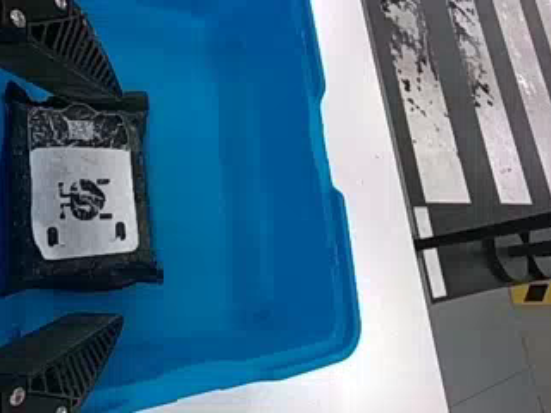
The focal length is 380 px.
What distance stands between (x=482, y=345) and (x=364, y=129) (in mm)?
1707

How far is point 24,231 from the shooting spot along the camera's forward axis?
0.197 metres

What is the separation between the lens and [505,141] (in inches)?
95.33

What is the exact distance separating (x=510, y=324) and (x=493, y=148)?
1.033 metres

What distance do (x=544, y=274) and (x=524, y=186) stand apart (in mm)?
569

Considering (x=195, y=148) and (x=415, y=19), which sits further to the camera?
(x=415, y=19)

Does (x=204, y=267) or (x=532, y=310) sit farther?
(x=532, y=310)

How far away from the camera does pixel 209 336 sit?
0.277m

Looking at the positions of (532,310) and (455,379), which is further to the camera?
(532,310)

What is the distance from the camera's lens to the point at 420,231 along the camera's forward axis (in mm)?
1709

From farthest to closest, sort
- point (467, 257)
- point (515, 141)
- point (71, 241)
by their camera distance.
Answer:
point (515, 141) > point (467, 257) > point (71, 241)

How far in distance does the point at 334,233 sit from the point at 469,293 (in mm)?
1788

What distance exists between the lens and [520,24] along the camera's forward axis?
3.133 m

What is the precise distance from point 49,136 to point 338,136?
28.5cm

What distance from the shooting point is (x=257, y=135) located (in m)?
0.332

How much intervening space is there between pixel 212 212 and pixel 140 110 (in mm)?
99

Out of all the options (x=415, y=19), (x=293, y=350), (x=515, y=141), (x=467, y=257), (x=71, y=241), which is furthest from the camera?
(x=515, y=141)

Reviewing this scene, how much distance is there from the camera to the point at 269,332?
0.922 ft

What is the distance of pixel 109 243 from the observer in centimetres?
21.2

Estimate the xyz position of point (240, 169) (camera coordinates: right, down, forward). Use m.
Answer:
(-0.031, -0.032, 0.323)

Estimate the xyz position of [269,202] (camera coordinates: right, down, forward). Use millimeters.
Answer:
(-6, -4, 317)

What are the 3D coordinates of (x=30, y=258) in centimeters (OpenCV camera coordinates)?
(-13.2, 2.8, 19.4)

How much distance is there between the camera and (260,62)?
336mm
